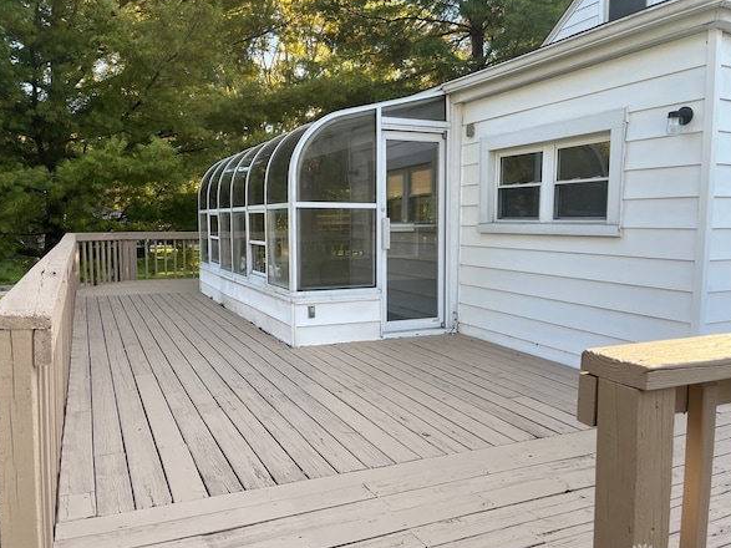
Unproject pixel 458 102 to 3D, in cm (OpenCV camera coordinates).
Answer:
(91, -167, 541)

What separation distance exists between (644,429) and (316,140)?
437cm

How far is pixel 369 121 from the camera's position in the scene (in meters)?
5.11

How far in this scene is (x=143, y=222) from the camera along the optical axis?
11.0 metres

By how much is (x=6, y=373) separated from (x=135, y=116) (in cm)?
1036

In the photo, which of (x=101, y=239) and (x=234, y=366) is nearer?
(x=234, y=366)

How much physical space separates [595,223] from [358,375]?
6.86 ft

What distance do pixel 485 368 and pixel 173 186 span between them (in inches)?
324

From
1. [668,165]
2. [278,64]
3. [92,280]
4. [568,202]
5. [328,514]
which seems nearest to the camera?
[328,514]

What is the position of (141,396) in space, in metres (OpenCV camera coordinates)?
(-1.48, 0.81, 3.67)

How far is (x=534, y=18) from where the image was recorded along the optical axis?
9.65 metres

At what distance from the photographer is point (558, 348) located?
14.7ft

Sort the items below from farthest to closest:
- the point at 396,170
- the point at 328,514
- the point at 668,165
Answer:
the point at 396,170
the point at 668,165
the point at 328,514

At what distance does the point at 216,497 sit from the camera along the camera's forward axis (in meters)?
2.30

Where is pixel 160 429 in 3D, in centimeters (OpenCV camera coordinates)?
(-114, 86, 309)

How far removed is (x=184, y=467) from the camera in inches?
102

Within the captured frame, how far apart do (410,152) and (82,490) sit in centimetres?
400

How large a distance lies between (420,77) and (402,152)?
267 inches

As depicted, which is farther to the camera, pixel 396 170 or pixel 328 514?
pixel 396 170

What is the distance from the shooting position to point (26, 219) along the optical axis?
9366 millimetres

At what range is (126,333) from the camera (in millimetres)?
5738

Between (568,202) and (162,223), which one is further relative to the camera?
(162,223)

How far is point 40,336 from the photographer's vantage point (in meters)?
1.27
